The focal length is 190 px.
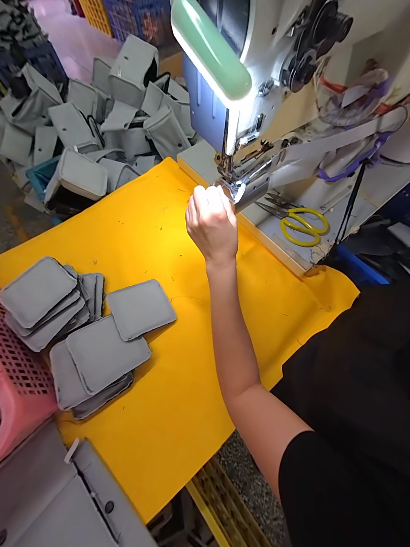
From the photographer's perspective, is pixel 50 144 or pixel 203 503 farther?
pixel 50 144

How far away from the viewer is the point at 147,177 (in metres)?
0.649

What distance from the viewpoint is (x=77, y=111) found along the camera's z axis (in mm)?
736

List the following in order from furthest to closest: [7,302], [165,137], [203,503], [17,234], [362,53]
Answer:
[17,234]
[165,137]
[203,503]
[7,302]
[362,53]

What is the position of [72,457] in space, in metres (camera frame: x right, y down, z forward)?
(-0.237, 0.328, 0.333)

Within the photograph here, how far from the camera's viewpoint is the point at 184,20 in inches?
5.37

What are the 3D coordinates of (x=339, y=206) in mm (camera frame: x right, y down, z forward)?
(363, -180, 503)

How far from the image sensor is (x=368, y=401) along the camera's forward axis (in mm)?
170

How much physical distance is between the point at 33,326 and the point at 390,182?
1.003 metres

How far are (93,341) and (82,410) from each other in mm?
133

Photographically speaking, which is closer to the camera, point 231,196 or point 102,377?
point 231,196

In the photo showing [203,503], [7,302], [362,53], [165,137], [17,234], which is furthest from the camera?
[17,234]

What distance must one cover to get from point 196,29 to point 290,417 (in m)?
0.378

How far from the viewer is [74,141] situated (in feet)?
2.414

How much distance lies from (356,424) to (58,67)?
9.482 feet

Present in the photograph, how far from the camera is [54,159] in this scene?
2.627 feet

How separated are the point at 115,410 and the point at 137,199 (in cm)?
57.4

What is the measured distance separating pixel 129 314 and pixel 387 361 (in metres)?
0.418

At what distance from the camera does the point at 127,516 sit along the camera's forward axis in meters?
0.307

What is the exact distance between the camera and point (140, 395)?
399 millimetres

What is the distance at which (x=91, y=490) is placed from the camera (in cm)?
31.5

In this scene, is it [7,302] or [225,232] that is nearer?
[225,232]

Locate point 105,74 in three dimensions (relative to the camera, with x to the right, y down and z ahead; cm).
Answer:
(-47.4, -94.4, 88.4)
